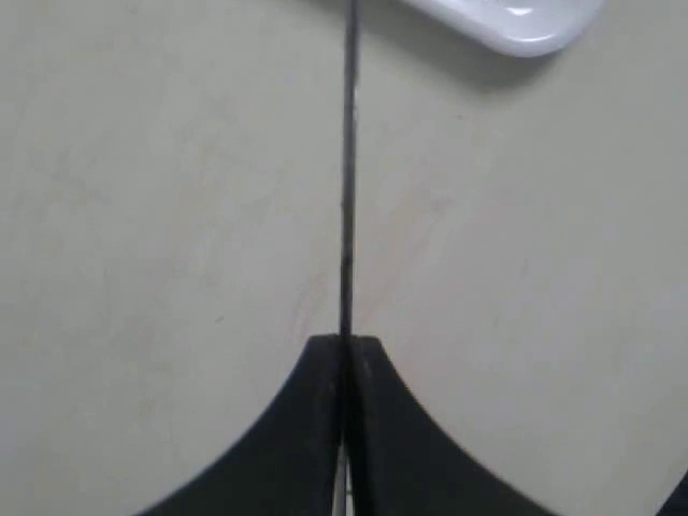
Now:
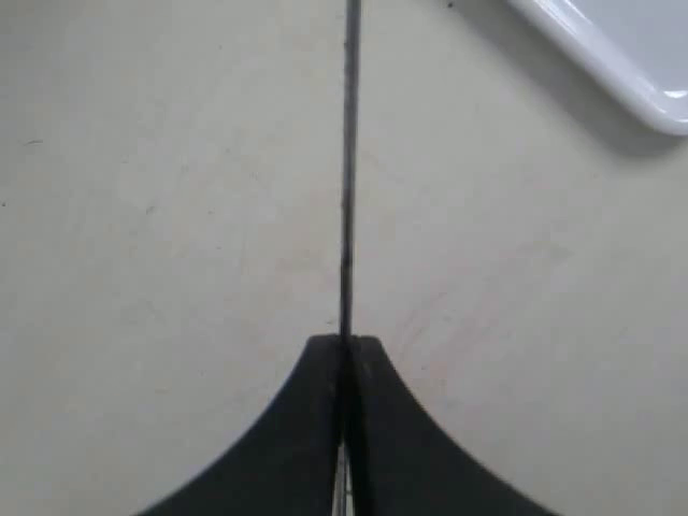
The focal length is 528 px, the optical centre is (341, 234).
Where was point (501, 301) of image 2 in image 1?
[393, 264]
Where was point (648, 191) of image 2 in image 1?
[522, 122]
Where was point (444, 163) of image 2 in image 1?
[300, 140]
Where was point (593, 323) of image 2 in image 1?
[492, 264]
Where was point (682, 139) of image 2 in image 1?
[547, 59]
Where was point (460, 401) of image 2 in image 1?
hidden
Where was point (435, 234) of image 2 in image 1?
[309, 214]
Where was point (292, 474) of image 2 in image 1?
on the gripper
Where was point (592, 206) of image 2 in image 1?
[466, 150]
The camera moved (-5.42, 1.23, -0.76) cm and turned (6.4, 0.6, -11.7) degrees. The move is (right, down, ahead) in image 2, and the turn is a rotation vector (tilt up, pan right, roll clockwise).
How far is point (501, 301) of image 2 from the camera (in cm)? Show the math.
Match in image 1: (393, 264)
Lens distortion: small
Without the rotation = (393, 264) rotated by (-6.4, -0.6, 11.7) degrees = (375, 333)
Shift in x = 375 − 501 = -126 px
Pixels from centre = 375 − 341 = 34 px
Depth = (focal length × move right − pixels from centre × move ahead) ÷ shift = (528 × (-5.42) − 34 × (-0.76)) ÷ (-126) = (-2861.76 − (-25.84)) ÷ (-126) = -2835.92 ÷ (-126) = 22.5 cm
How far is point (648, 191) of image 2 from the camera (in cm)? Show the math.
Match in image 1: (522, 122)
Lens distortion: small
Without the rotation = (522, 122) rotated by (-6.4, -0.6, 11.7) degrees = (526, 220)
Shift in x = 526 − 648 = -122 px
Pixels from centre = 526 − 341 = 185 px
Depth = (focal length × move right − pixels from centre × move ahead) ÷ shift = (528 × (-5.42) − 185 × (-0.76)) ÷ (-122) = (-2861.76 − (-140.6)) ÷ (-122) = -2721.16 ÷ (-122) = 22.3 cm
